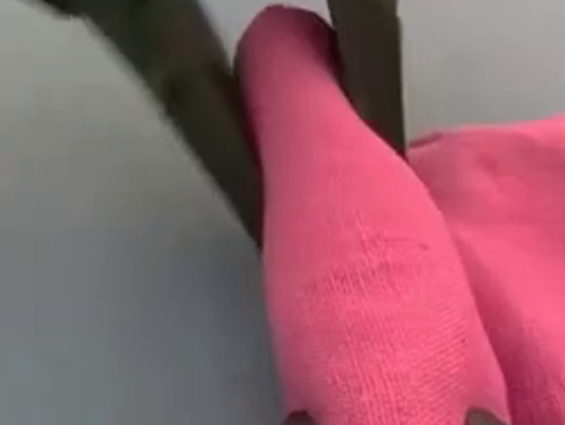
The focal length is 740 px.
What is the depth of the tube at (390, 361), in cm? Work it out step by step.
Physical size ≈ 3.0 cm
Opposite edges: (282, 376), (490, 348)
Size in pixels = sqrt((490 - 282)^2 + (376 - 348)^2) = 210 px
Distance from the camera = focal length * physical size / size in pixels = 740 * 3.0 / 210 = 10.6 cm
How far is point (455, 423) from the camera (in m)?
0.093
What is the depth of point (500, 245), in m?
0.141
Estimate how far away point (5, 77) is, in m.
0.180
